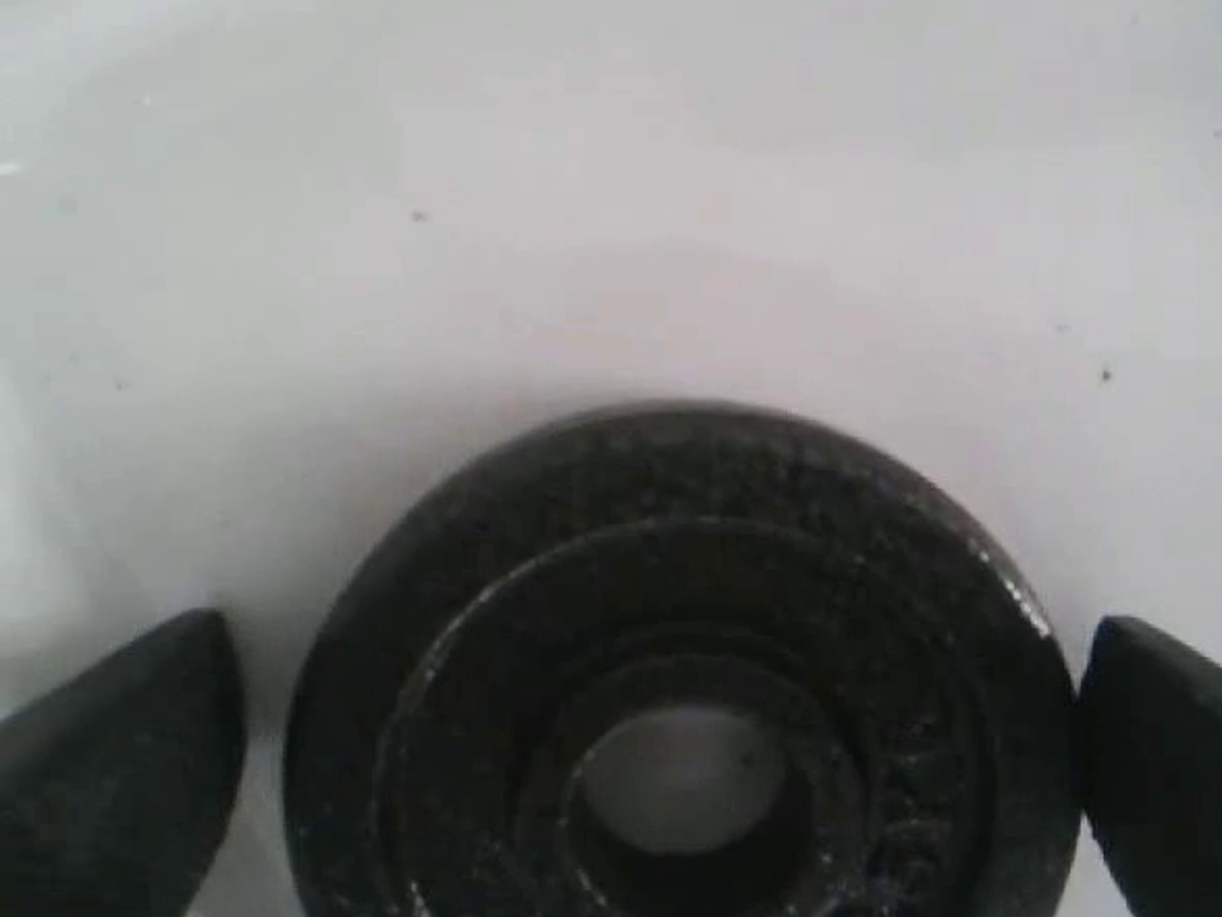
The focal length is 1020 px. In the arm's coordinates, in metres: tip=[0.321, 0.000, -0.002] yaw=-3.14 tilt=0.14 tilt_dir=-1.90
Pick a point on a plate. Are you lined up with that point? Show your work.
Plate: pixel (686, 730)
Spot straight below the gripper: (657, 685)
Offset right in the image ~ 0.004 m
Offset up in the image ~ -0.007 m
Image right, in the arm's axes = (cos(yaw), sin(yaw)) = (cos(-3.14), sin(-3.14)) = (-1.000, -0.002)
Image up, in the arm's axes = (-sin(yaw), cos(yaw)) = (0.002, -1.000)
Move = offset right * image right + offset up * image up = 0.004 * (-1.000, -0.002) + (-0.007) * (0.002, -1.000) = (-0.004, 0.007) m
New position = tip + move = (0.321, 0.000) + (-0.004, 0.007) = (0.317, 0.007) m
Distance to move = sqrt((-0.004)**2 + 0.007**2) = 0.008 m
Lined up (within 0.02 m)? 0.008 < 0.02, so yes
